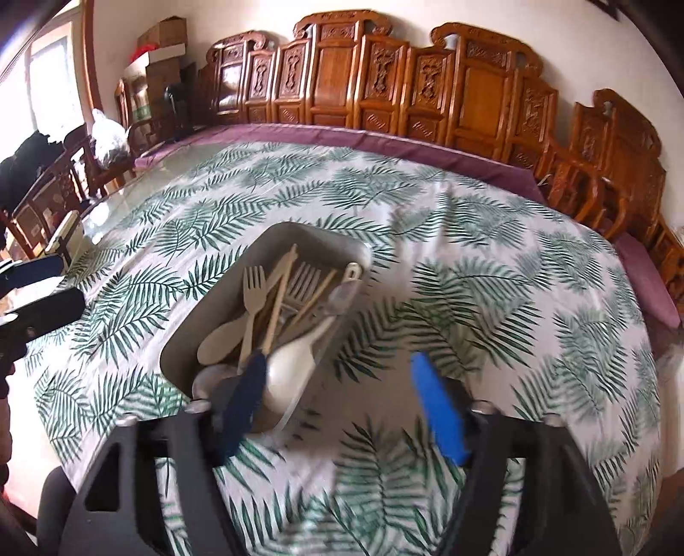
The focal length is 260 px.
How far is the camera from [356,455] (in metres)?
0.180

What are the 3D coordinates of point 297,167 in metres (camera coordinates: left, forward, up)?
(0.091, 0.514, 0.257)

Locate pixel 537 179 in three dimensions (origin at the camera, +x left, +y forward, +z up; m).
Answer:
(-0.838, 0.820, 0.464)

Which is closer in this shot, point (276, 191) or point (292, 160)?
point (276, 191)

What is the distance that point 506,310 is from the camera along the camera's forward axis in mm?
272

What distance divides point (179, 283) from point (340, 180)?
0.335m

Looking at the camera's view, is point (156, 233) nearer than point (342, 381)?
No

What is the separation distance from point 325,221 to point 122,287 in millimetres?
331

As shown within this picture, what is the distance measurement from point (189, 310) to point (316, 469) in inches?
8.74

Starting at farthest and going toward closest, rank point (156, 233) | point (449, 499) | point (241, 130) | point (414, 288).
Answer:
point (241, 130) > point (156, 233) > point (414, 288) > point (449, 499)

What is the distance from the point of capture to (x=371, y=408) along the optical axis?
0.679ft

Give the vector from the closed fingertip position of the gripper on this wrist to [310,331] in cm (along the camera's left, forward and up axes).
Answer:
(2.9, 11.6, -0.3)

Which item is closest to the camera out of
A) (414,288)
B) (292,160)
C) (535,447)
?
(535,447)

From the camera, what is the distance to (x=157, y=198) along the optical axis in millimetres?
466

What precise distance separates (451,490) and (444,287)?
0.220 meters

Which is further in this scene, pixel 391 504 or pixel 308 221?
pixel 308 221

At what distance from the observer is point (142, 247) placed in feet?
1.138

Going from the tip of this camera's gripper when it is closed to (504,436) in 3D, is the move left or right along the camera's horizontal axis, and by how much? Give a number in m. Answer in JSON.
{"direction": "right", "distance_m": 0.048}

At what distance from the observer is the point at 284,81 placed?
1068mm

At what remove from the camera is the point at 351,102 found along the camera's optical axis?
1.027 m

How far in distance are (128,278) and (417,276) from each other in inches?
16.40

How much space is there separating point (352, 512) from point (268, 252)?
26.8 cm

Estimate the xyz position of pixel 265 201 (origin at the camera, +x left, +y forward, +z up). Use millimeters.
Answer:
(127, 420, 148)

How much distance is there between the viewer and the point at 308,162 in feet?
1.736

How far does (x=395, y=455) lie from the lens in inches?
7.05

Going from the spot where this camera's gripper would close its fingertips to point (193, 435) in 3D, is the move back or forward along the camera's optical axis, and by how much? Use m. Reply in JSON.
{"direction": "back", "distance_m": 0.069}

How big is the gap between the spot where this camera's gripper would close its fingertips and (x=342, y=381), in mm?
105
